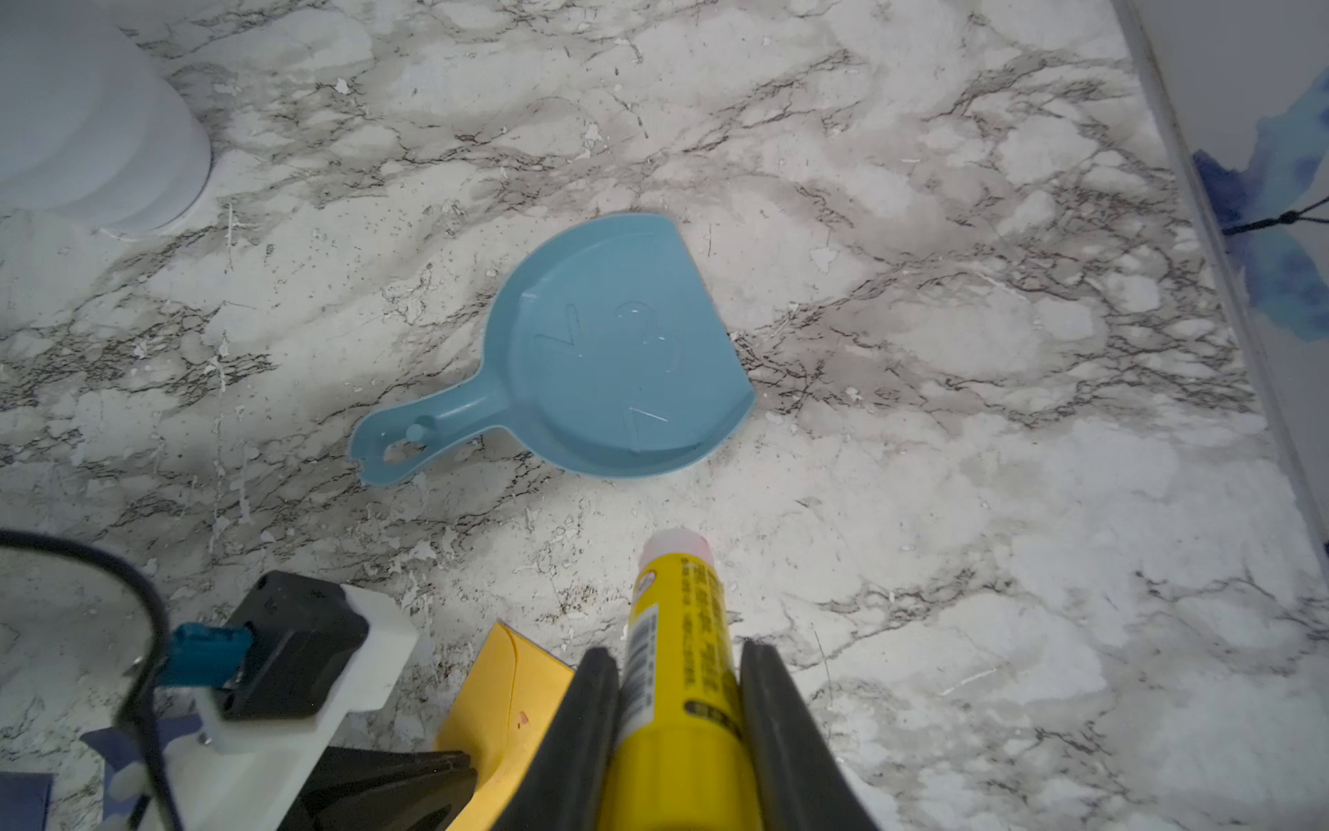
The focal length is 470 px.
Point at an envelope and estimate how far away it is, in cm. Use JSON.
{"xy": [504, 691], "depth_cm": 24.3}
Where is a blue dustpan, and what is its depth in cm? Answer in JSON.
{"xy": [611, 352], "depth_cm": 27.3}
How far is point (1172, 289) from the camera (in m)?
0.27
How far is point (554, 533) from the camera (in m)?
0.26
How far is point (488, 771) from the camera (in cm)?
23.6
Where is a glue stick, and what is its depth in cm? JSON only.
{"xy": [679, 632], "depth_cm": 8.3}
